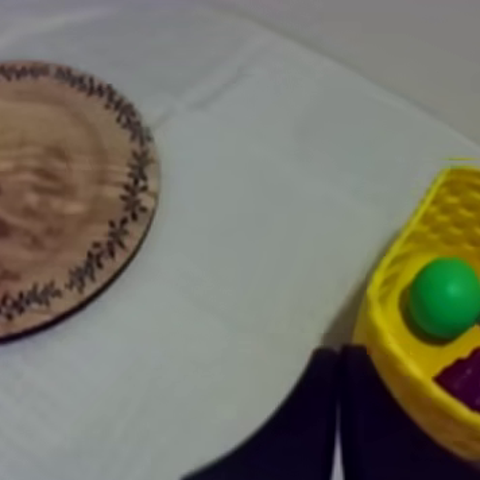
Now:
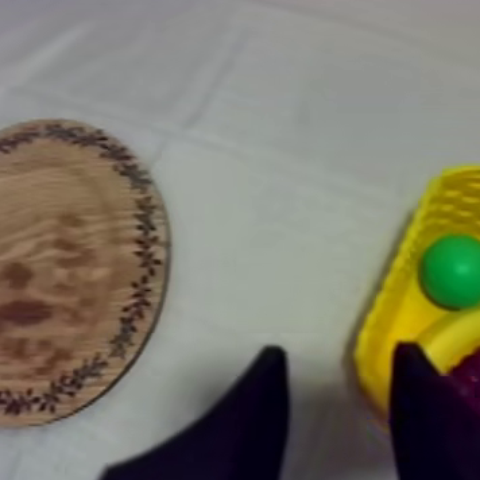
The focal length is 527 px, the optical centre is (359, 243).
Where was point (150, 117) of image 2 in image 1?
[159, 91]
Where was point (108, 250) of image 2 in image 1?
[90, 188]
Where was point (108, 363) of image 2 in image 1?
[62, 293]
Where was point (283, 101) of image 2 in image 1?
[288, 112]
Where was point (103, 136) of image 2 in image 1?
[111, 91]
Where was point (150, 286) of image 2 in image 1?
[129, 229]
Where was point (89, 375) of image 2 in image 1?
[36, 301]
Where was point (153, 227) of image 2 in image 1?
[144, 177]
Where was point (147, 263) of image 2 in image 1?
[131, 208]
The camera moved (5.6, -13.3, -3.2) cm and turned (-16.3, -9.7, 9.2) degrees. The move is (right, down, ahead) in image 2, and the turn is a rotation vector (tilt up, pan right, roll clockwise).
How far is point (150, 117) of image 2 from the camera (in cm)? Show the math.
Same point in image 1: (159, 91)
Lens distortion: too large to triangulate
Depth by eye ≈ 48.9 cm
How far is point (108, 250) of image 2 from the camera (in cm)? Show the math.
Same point in image 1: (90, 188)
Lens distortion: too large to triangulate
Depth by eye ≈ 43.1 cm
